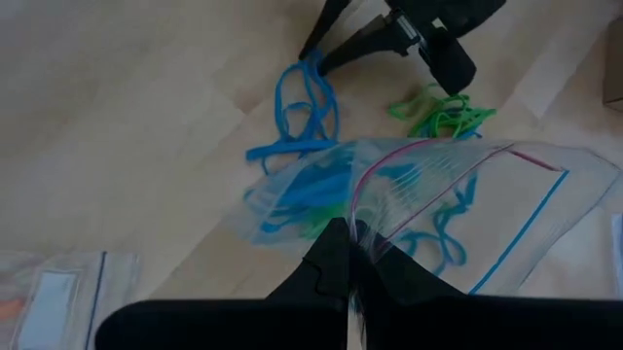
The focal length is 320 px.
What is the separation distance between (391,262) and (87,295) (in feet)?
0.756

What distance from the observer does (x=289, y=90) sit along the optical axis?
271 millimetres

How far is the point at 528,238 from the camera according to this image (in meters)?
0.315

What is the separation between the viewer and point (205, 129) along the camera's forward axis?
25.2cm

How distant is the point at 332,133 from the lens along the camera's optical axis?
0.276 meters

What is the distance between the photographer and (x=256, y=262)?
0.251m

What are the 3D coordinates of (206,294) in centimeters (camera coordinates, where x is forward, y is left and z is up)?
(24.0, 8.2, -9.0)

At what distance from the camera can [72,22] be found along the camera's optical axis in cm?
23.7

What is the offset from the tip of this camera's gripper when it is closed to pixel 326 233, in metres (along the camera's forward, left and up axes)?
(-0.021, 0.007, 0.003)

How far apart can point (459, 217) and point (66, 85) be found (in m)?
0.345

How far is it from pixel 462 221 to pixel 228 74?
0.250 metres

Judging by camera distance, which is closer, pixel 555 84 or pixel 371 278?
pixel 371 278

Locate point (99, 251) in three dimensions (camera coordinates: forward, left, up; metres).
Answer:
(0.217, 0.149, -0.052)

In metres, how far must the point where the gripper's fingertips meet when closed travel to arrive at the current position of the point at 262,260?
0.159

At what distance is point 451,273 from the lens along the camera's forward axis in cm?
29.0

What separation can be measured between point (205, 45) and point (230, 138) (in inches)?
3.16

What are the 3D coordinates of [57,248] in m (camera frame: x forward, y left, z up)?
(0.220, 0.180, -0.050)

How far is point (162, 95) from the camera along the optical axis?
24.6cm

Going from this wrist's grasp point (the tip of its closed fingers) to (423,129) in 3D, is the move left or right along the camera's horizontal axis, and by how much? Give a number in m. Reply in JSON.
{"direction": "right", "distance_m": 0.093}

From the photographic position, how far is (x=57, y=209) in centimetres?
22.2

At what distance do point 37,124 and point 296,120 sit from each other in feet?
0.622

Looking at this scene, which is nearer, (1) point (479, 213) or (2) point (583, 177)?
(1) point (479, 213)

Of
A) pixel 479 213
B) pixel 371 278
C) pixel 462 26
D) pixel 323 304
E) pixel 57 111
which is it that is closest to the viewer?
pixel 323 304

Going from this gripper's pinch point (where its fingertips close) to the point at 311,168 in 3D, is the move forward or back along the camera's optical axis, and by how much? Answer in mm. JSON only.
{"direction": "forward", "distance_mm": 152}

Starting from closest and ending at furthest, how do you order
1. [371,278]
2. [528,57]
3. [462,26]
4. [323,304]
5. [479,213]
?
[323,304] → [371,278] → [462,26] → [479,213] → [528,57]

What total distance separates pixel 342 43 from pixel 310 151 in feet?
0.349
